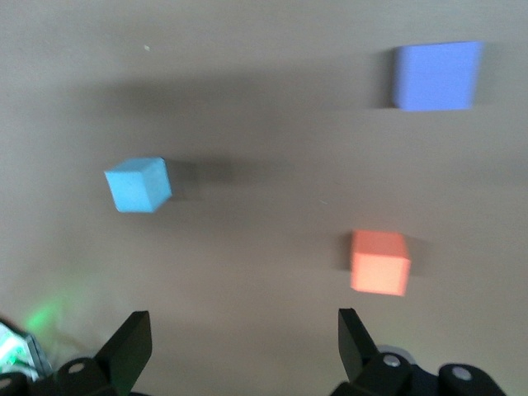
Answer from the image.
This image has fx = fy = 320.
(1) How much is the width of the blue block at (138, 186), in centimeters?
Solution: 8.2
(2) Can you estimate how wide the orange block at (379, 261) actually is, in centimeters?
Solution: 7.5
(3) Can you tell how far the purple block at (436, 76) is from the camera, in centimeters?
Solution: 29.6
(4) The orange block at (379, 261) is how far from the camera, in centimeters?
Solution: 40.6
